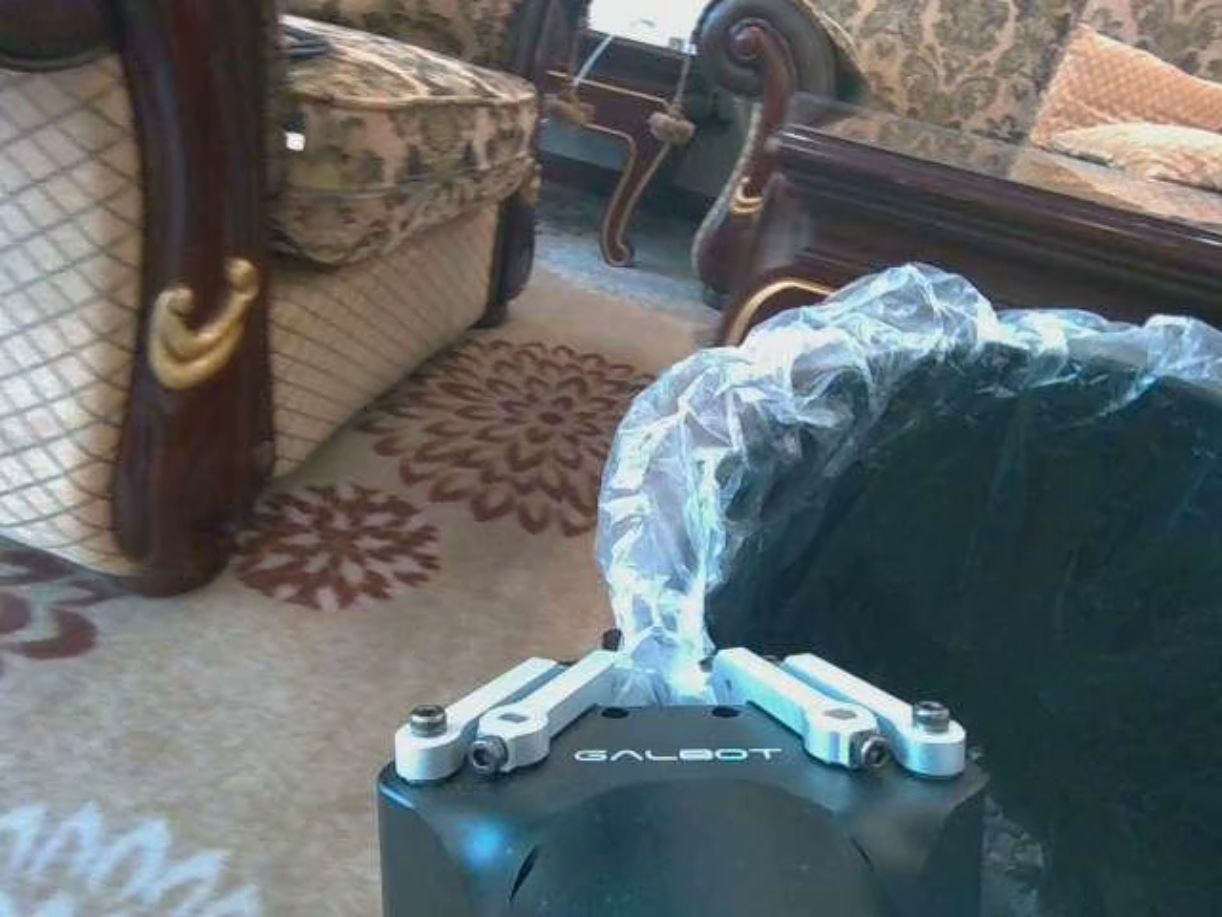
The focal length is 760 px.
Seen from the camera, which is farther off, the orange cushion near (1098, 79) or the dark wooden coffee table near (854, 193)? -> orange cushion
